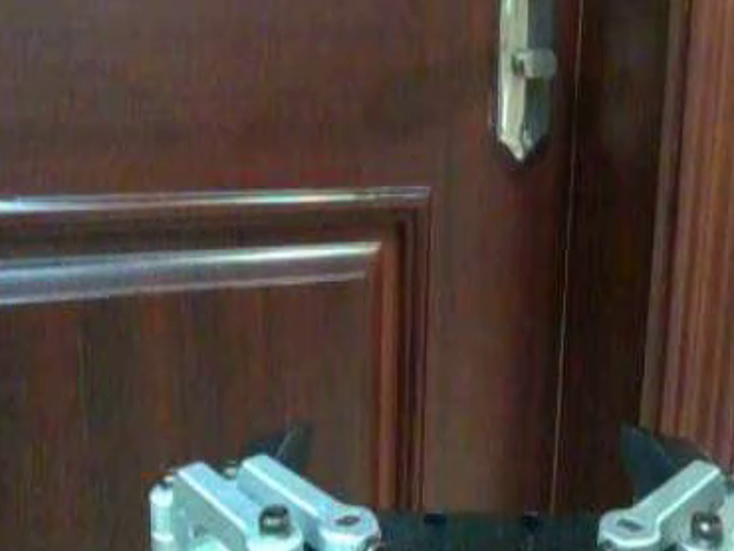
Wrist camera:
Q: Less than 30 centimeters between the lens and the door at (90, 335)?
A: No
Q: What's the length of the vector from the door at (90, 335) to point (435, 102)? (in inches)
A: 10
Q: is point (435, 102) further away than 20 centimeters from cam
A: Yes
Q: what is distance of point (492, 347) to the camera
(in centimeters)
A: 52
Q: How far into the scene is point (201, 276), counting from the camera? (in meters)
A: 0.45
